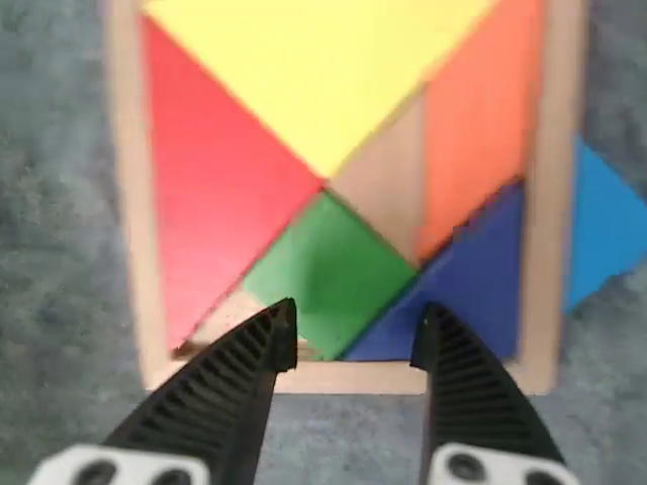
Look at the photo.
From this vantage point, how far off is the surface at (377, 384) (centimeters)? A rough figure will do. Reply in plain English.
The range from the camera to the surface at (377, 384) is 14 cm.
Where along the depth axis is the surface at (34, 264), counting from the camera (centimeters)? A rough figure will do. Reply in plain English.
In camera coordinates, the surface at (34, 264) has a depth of 16 cm.
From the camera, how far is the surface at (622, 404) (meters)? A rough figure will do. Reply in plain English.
The distance between the lens and the surface at (622, 404) is 0.14 m.
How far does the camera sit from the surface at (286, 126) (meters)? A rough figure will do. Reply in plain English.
The range from the camera to the surface at (286, 126) is 0.13 m.
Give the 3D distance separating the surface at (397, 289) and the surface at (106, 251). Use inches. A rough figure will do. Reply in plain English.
The 3D distance between the surface at (397, 289) and the surface at (106, 251) comes to 4 in.
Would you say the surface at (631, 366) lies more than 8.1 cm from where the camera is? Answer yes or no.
yes
